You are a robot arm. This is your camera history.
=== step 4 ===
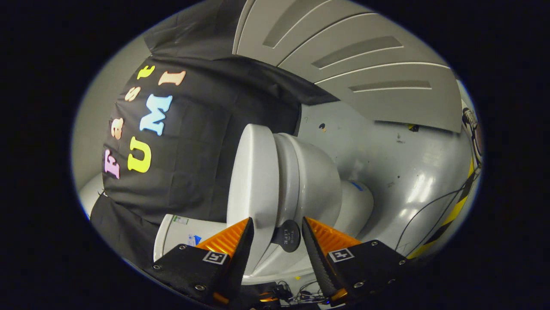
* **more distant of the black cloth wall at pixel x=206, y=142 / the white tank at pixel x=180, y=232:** The black cloth wall.
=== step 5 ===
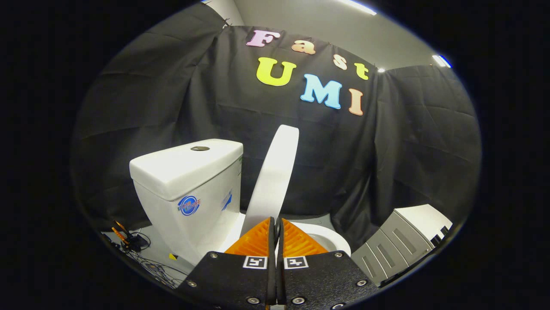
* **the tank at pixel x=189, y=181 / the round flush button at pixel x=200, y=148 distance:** 5 inches.
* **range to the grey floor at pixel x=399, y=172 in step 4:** 12 inches.
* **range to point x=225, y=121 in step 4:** 35 inches.
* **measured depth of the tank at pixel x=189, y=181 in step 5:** 7 inches.
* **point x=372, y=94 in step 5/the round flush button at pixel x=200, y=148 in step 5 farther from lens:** Point x=372, y=94 in step 5.
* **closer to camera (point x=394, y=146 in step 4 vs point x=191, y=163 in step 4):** Point x=394, y=146 in step 4.
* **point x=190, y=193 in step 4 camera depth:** 36 inches.
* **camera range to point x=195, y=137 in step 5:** 35 inches.
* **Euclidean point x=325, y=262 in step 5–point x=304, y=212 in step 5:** 47 inches.
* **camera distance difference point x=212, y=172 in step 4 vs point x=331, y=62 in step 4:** 30 inches.
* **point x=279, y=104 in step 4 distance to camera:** 38 inches.
